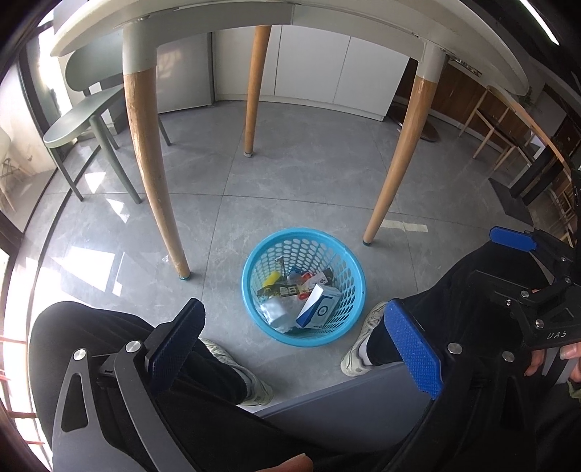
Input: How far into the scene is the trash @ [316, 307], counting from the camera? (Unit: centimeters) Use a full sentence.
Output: The depth at the trash @ [316, 307] is 53.5 cm.
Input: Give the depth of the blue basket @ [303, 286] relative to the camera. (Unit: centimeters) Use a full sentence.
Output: The z-distance from the camera to the blue basket @ [303, 286] is 56.1 cm.
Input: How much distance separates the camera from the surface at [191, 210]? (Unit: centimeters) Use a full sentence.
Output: The distance between the camera and the surface at [191, 210] comes out to 82.2 cm.
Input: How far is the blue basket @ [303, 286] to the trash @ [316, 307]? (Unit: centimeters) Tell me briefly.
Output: Straight-line distance, the blue basket @ [303, 286] to the trash @ [316, 307]: 6.3 cm.
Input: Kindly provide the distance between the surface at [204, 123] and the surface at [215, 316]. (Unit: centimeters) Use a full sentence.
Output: The segment joining the surface at [204, 123] and the surface at [215, 316] has a length of 109.2 cm.
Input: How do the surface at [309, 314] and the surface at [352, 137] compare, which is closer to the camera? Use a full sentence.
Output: In this photo, of the surface at [309, 314] and the surface at [352, 137], the one closer to the camera is the surface at [309, 314].
